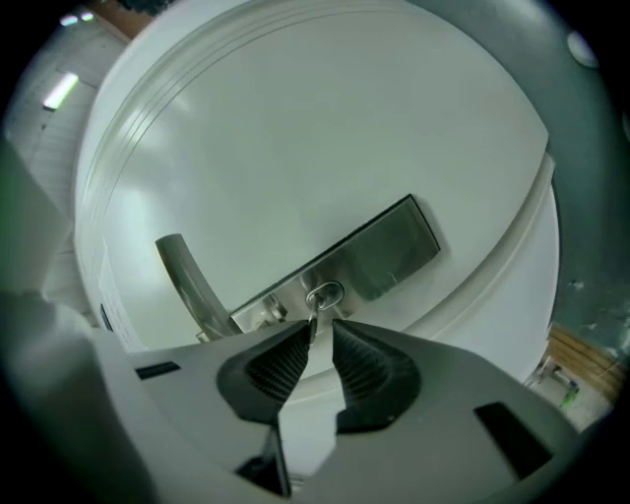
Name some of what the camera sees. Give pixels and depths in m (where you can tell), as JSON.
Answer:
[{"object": "white door", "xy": [294, 137], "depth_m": 0.147}, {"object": "silver door handle", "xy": [185, 281]}, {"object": "lock plate", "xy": [378, 254], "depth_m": 0.147}, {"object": "key", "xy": [312, 326]}, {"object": "round keyhole", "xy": [325, 294], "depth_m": 0.153}]

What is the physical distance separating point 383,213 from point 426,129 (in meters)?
0.136

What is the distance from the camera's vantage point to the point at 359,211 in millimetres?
150

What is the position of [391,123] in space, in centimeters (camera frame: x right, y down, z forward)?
(9.1, -15.3, 13.6)

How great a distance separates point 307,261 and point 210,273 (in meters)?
0.123

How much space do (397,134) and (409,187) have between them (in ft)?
0.225

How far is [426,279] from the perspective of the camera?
146 millimetres

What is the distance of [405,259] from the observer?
0.146 m

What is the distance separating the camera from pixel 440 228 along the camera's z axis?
14.2cm

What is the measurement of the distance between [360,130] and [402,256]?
0.494ft

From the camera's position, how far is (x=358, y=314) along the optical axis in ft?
0.493

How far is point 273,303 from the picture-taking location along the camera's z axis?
153 millimetres

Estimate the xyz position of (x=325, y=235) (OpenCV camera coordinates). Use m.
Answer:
(0.009, -0.014, 0.152)

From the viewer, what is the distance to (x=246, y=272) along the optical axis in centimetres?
16.0

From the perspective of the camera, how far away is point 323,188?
0.150 meters
